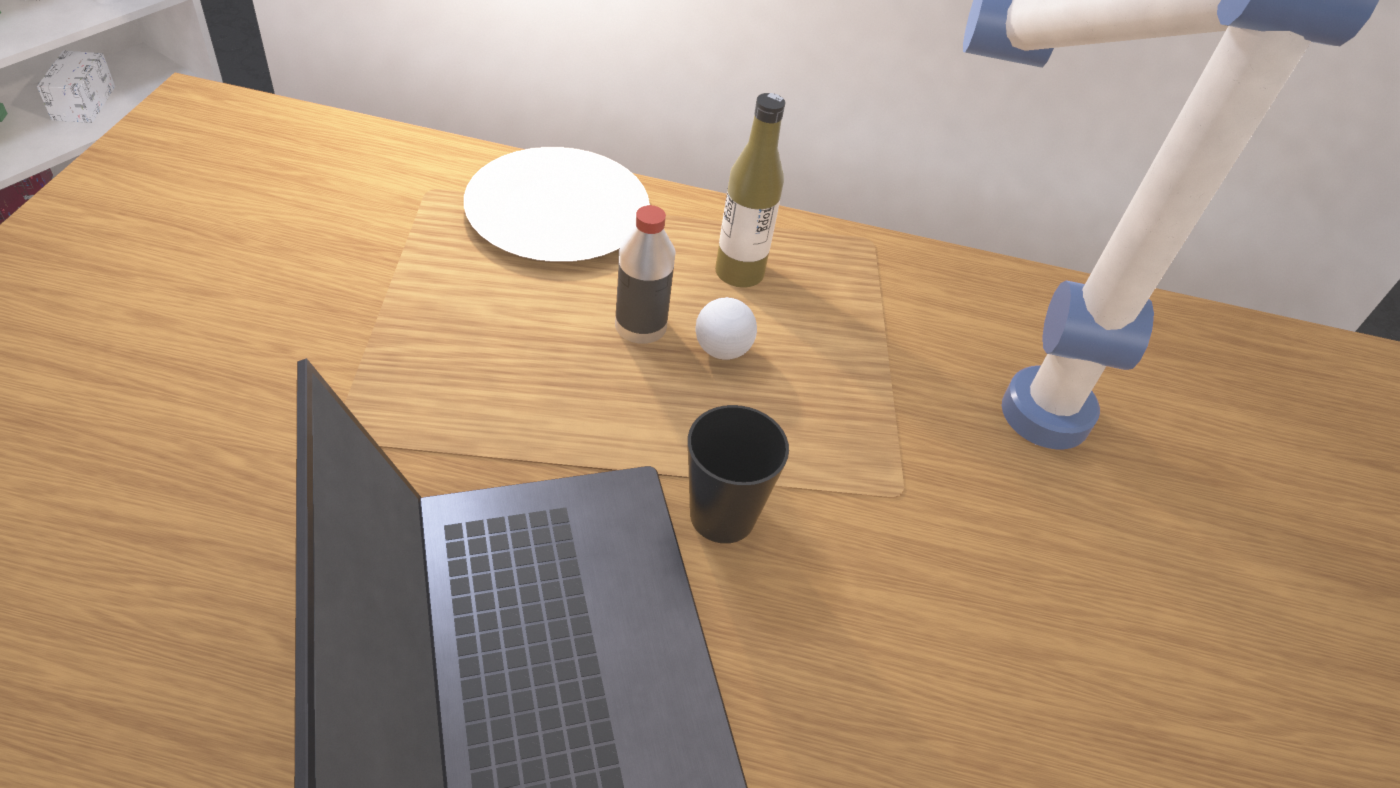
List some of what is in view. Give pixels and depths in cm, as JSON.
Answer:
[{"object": "plate", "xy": [554, 203], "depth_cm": 122.4}]

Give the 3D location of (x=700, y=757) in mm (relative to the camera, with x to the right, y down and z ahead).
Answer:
(0, 285, 771)

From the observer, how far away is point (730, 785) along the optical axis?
29.90 inches

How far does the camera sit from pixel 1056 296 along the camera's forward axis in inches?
39.03

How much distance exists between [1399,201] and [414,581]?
1.365 metres

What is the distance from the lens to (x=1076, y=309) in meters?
0.941

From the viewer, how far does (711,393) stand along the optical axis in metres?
1.046

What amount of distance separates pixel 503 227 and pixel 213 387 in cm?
37.1

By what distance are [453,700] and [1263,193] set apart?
1.260m

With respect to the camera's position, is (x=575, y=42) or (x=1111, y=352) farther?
(x=575, y=42)

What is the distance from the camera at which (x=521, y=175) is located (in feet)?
4.094

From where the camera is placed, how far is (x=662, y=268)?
1009mm

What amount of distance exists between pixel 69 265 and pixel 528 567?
643 millimetres

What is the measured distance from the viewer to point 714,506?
87.1cm

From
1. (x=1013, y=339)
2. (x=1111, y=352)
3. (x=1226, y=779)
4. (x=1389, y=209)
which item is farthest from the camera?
(x=1389, y=209)

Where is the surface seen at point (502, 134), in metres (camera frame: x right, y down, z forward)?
(-0.315, -0.414, 1.570)

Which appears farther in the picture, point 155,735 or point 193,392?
point 193,392

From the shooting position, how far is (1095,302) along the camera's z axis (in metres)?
0.930
